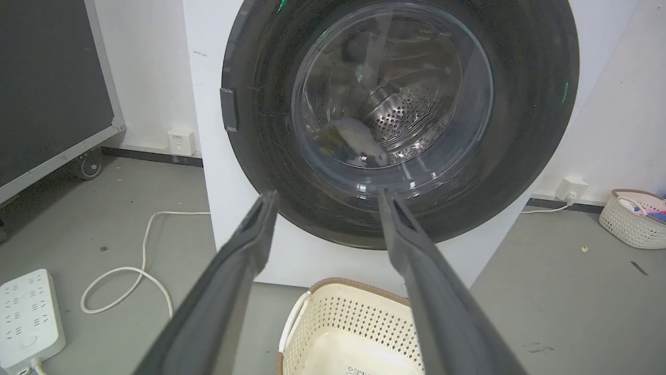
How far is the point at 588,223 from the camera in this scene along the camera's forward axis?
3.455 ft

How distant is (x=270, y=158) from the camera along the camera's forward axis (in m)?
0.416

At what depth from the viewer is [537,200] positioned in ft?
3.596

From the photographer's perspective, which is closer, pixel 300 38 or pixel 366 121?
pixel 300 38

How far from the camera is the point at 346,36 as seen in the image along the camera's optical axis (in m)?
0.359

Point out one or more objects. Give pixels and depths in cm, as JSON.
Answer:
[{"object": "door", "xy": [400, 109], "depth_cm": 42.5}]

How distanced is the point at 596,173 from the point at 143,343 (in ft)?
5.448

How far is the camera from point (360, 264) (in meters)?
0.577

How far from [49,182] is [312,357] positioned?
45.75 inches

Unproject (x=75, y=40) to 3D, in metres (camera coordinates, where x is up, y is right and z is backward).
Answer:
(0.445, -0.804, -0.750)

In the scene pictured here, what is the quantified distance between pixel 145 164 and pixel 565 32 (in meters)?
1.353

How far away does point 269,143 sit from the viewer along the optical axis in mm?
407

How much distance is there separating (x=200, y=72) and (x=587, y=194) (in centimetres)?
154.3

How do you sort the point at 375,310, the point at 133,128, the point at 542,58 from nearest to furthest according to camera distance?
the point at 542,58
the point at 375,310
the point at 133,128

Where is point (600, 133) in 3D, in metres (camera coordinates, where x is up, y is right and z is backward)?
(0.189, 1.057, -0.943)

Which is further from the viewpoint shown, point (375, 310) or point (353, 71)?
point (375, 310)

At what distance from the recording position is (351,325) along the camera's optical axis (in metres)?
0.562

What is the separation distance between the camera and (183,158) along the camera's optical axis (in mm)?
1102
